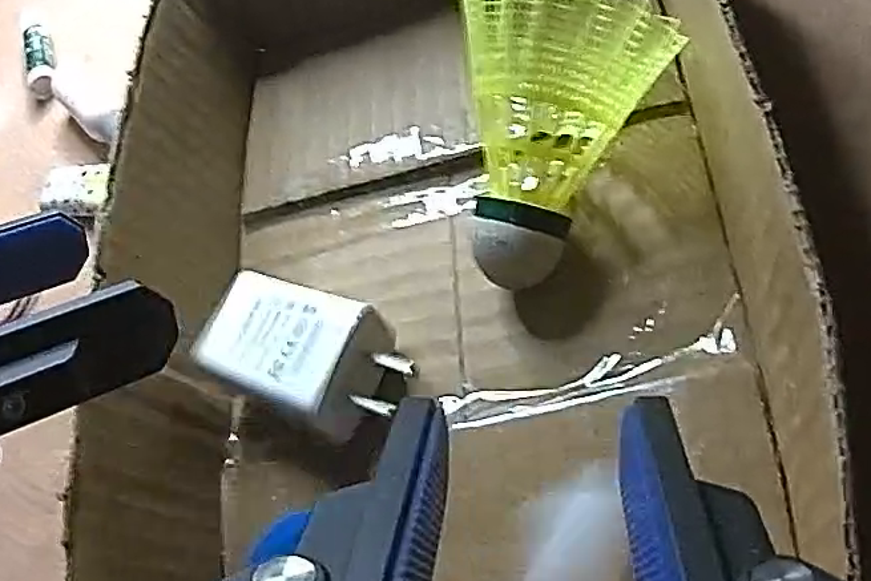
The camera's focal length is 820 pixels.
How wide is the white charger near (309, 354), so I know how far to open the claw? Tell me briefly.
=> Around 1.4 inches across.
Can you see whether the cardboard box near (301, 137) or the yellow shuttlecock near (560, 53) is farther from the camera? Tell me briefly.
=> My answer is the cardboard box.
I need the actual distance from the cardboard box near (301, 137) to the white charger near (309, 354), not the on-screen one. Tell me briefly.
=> approx 3.8 inches
